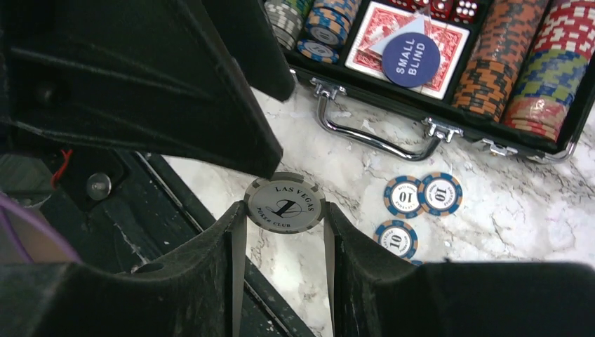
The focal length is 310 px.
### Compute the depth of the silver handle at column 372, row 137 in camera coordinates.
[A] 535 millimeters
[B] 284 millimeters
[B] 284 millimeters

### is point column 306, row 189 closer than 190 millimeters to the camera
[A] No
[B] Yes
[B] Yes

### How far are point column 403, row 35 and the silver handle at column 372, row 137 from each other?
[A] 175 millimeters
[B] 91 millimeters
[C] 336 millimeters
[B] 91 millimeters

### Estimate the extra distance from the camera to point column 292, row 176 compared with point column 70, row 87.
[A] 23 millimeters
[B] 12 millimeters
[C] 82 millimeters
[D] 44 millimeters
[D] 44 millimeters

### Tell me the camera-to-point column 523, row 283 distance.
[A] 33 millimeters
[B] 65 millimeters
[A] 33 millimeters

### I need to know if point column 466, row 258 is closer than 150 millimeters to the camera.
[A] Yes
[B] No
[B] No

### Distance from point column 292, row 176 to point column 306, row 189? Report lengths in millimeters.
9 millimeters

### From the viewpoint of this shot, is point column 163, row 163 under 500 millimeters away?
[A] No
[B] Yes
[B] Yes

